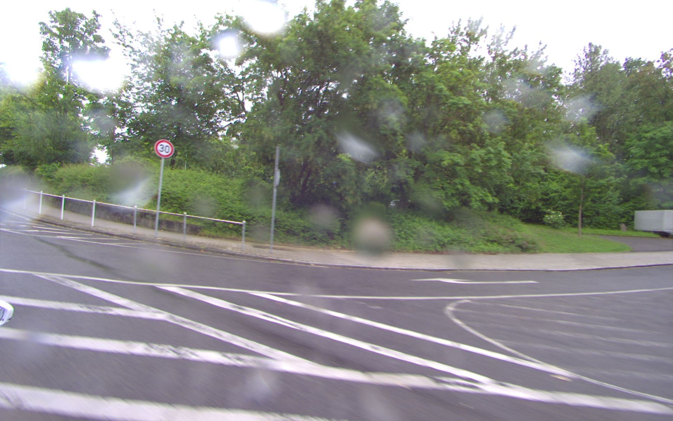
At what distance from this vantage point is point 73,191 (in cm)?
1873

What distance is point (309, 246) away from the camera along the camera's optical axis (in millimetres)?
15537

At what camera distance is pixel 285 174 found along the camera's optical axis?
1541cm

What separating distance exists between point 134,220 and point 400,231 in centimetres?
1306

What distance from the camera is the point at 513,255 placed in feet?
65.4

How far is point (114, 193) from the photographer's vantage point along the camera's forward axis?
16767 millimetres

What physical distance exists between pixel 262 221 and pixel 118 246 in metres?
5.87

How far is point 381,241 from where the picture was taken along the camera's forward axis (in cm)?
1789

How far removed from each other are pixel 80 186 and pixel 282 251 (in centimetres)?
1259

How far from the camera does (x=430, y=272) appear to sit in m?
11.9

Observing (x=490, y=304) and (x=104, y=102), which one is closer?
(x=490, y=304)

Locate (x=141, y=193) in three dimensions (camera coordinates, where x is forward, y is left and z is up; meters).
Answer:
(16.16, 9.19, 1.19)

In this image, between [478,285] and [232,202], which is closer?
[478,285]

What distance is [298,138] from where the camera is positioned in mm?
16846

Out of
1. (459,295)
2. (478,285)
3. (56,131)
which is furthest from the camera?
(56,131)

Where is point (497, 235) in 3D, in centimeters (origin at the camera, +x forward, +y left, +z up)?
(2149, -990, -96)

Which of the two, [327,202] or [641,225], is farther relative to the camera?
[641,225]

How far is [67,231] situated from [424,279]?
1222 cm

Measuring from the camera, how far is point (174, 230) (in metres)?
14.7

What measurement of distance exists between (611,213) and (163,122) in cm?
4547

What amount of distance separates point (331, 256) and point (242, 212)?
4516 mm

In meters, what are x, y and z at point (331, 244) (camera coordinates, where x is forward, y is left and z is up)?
(16.13, 0.32, -1.11)

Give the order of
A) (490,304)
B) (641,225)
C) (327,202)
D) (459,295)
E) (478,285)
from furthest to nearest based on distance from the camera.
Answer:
(641,225), (327,202), (478,285), (459,295), (490,304)
